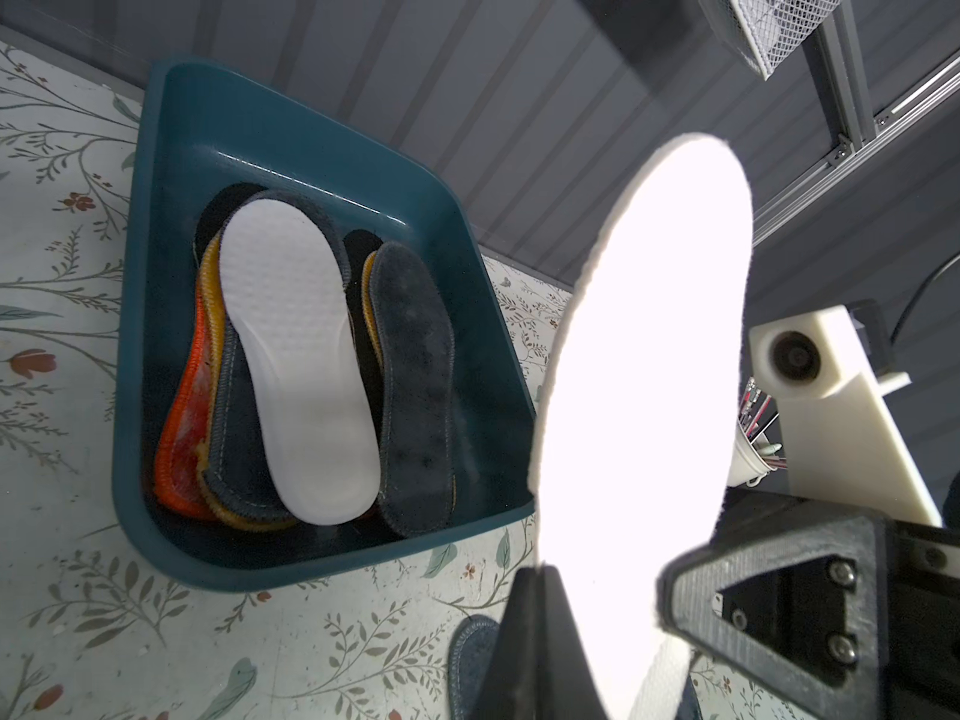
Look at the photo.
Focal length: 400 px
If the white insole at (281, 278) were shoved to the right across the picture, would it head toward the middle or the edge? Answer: the middle
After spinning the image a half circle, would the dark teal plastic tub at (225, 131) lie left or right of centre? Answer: right
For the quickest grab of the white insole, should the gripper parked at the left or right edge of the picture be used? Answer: left
